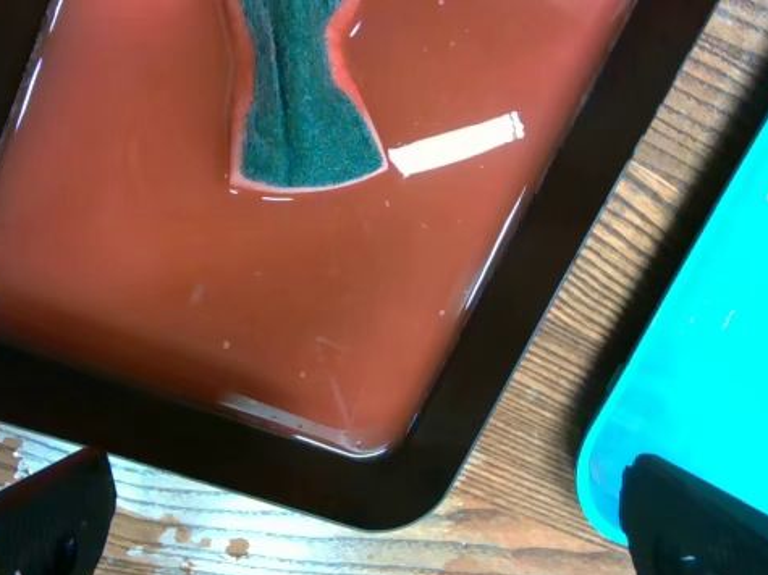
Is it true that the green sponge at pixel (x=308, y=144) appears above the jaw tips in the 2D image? Yes.
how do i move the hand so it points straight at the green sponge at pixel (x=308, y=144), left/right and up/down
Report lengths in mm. 17mm left; 43mm up.
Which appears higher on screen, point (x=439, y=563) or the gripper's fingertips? The gripper's fingertips.
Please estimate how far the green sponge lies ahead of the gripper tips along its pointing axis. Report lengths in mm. 91mm.
